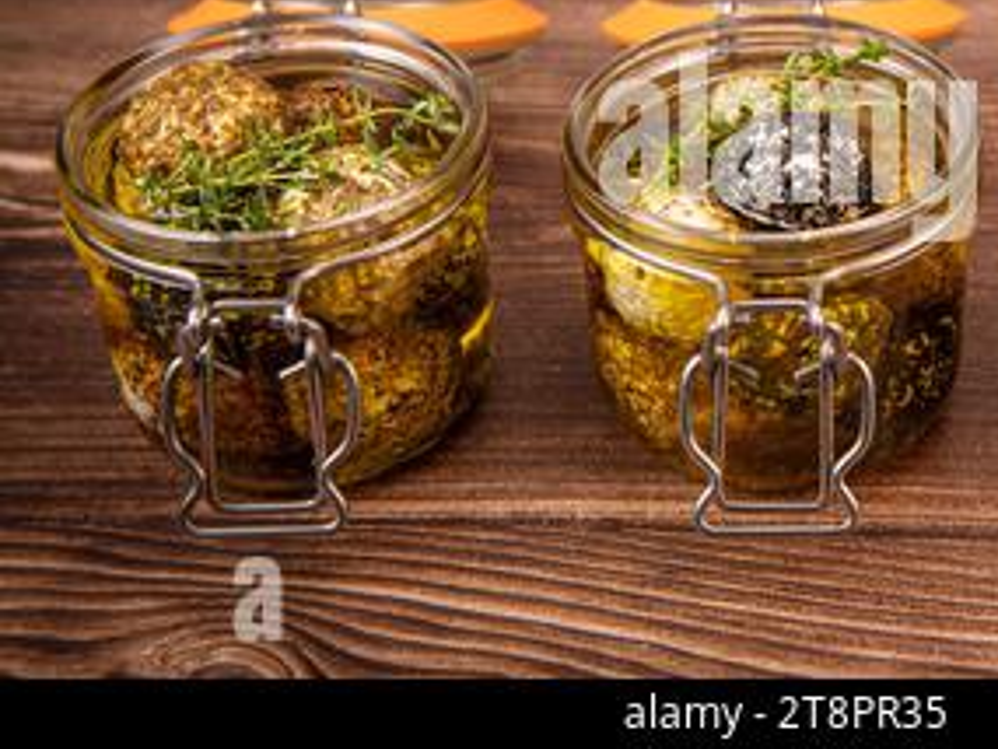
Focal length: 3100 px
Operator: Quick sanity check: the labneh cheese ball at column 194, row 117 more than 46 inches out from the camera?
Robot: No.
Operator: Please report the distance between the lens and the metal wire bail clasp at column 204, row 456. No need to be exact.
Robot: 27 inches.
Operator: The fresh thyme sprig at column 288, row 162 — depth? No need to be exact.
Robot: 27 inches.
Operator: Give an estimate of the distance between the metal wire bail clasp at column 204, row 456 and the fresh thyme sprig at column 288, row 162. No need to be exact.
Robot: 3 inches.
Operator: How much more depth does the surface at column 12, row 225 have than the surface at column 456, row 208? No need to be exact.
Robot: 4 inches.
Operator: is the camera less than 60 inches away from the surface at column 351, row 365
Robot: Yes.
